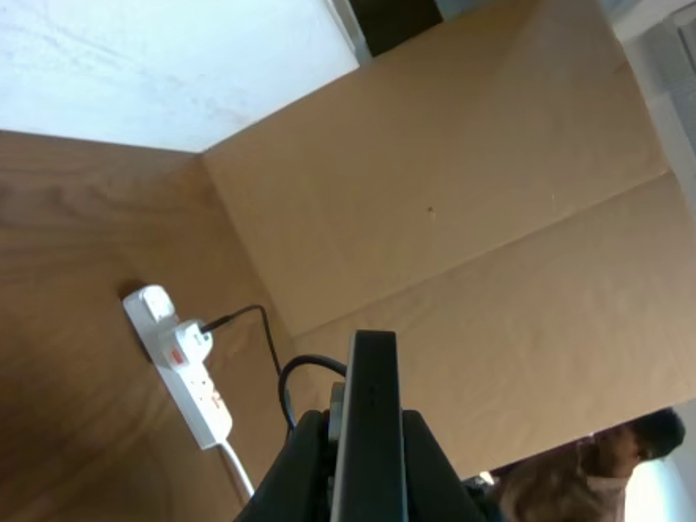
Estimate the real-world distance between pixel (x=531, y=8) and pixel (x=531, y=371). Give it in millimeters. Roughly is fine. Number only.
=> 648
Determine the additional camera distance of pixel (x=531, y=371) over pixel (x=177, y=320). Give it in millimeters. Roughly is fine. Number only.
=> 322
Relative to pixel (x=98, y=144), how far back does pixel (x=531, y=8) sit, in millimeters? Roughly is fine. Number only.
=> 155
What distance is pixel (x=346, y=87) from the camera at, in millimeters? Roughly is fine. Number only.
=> 935
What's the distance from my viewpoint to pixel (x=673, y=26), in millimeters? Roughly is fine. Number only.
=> 2828
